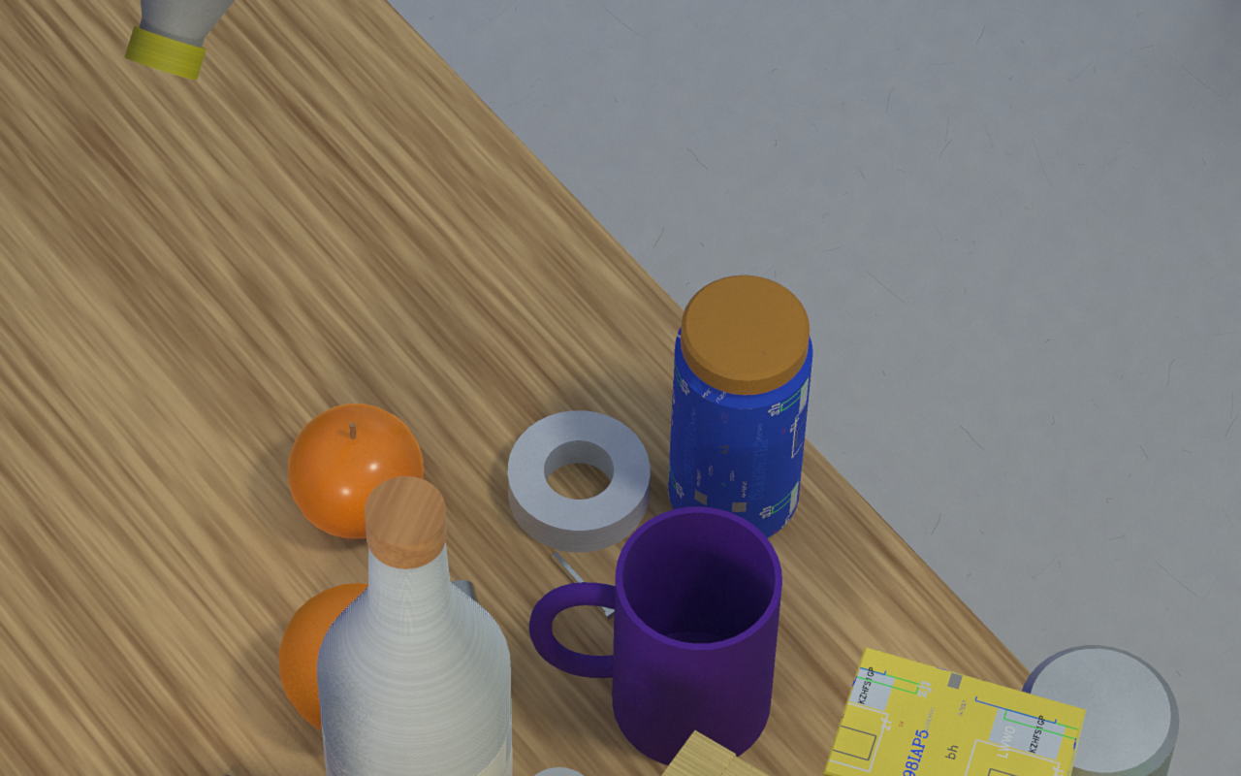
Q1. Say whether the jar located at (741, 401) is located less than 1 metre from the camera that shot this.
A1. no

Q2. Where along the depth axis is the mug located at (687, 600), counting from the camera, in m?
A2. 1.77 metres

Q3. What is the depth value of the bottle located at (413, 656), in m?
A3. 1.53 metres

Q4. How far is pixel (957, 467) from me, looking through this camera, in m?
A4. 2.70 metres

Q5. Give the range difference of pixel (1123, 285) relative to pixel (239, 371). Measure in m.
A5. 0.92 metres

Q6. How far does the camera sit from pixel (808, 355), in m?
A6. 1.74 metres

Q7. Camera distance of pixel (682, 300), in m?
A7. 2.77 metres

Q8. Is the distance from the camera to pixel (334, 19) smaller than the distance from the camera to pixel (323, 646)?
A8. no

